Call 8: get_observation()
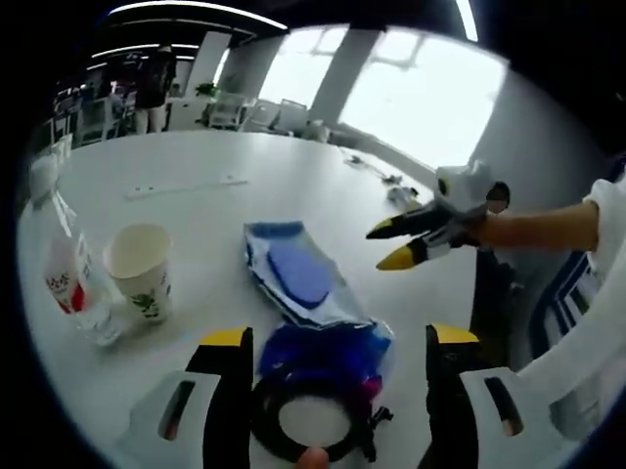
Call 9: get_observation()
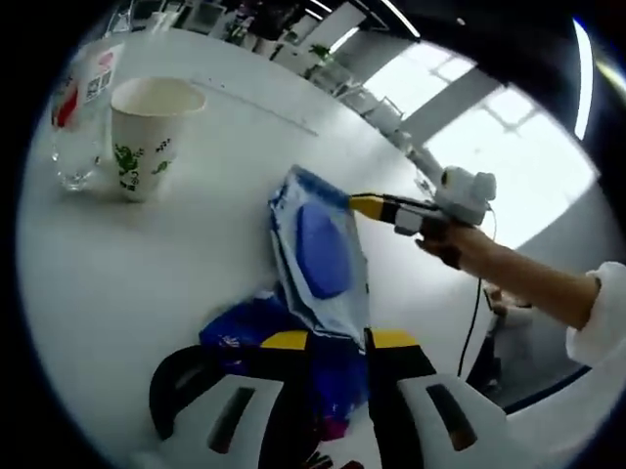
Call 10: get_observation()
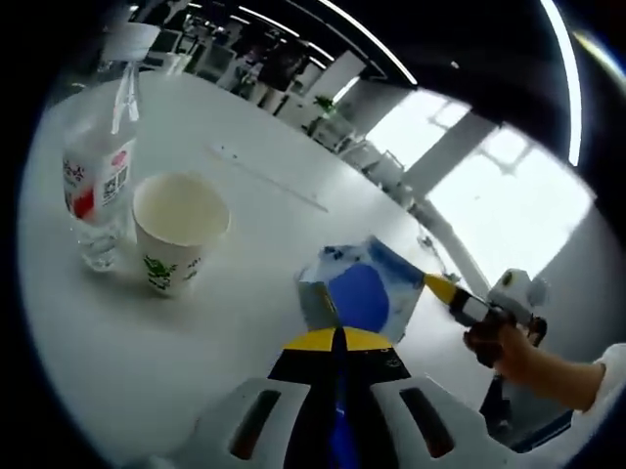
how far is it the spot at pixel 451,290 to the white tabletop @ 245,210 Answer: 1.0 feet.
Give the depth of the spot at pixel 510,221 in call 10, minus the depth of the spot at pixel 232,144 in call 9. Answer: 4.8 feet.
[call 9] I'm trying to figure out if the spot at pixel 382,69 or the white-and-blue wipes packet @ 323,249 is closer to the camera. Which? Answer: The white-and-blue wipes packet @ 323,249.
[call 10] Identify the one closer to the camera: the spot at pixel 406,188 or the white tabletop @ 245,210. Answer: The white tabletop @ 245,210.
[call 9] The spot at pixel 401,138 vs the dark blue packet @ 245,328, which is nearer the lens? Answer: The dark blue packet @ 245,328.
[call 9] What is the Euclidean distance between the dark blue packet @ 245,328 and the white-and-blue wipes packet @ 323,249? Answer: 0.3 feet.
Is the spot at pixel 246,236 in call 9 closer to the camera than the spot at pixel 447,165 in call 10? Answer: Yes.
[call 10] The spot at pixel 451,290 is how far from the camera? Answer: 0.7 feet.
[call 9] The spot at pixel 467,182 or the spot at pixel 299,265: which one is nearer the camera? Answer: The spot at pixel 299,265.
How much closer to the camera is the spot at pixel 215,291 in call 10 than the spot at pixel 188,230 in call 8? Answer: 0.3 feet.
